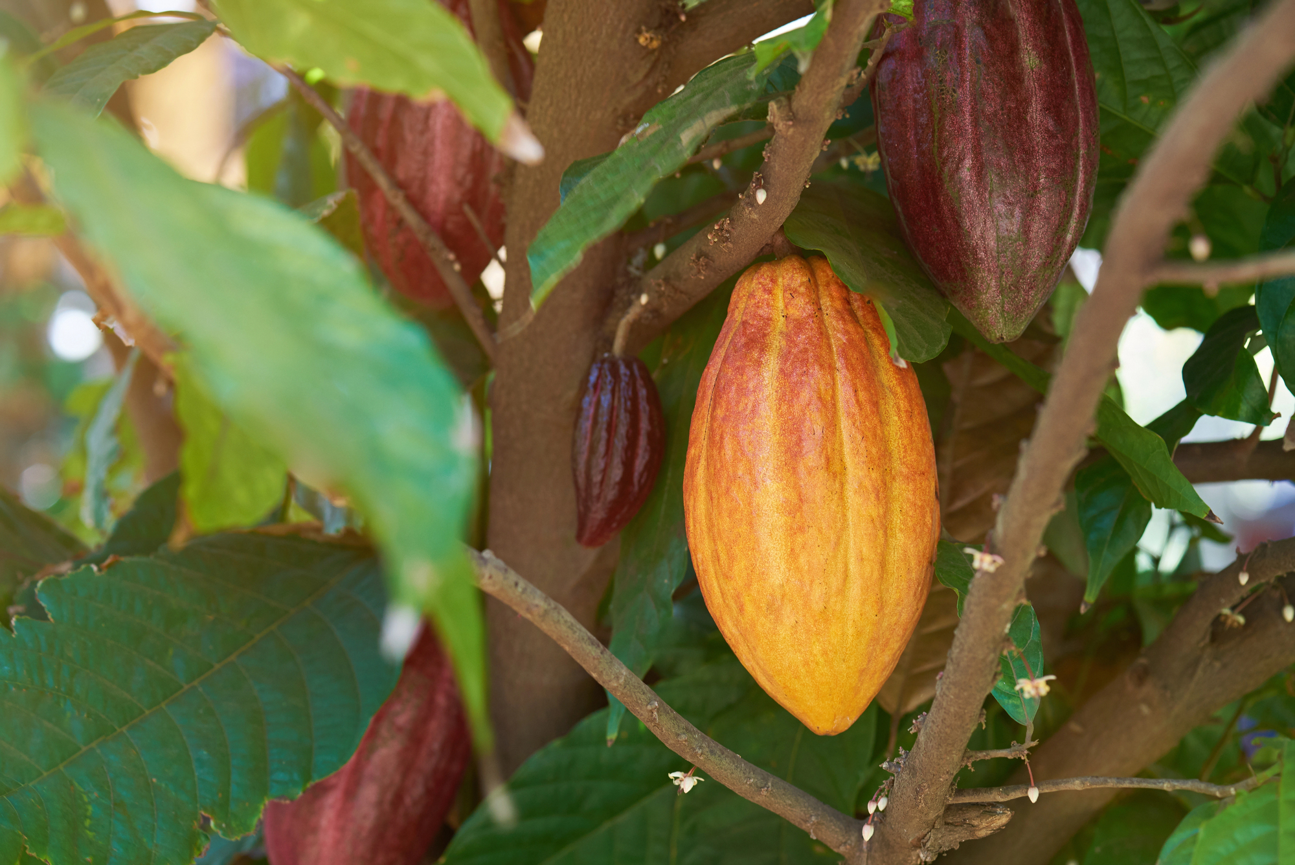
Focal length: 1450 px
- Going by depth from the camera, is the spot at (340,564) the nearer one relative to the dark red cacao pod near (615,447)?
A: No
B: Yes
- A
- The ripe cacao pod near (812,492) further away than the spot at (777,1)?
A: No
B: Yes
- A
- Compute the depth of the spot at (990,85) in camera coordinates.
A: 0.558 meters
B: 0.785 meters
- A
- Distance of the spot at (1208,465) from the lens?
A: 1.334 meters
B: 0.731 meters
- B
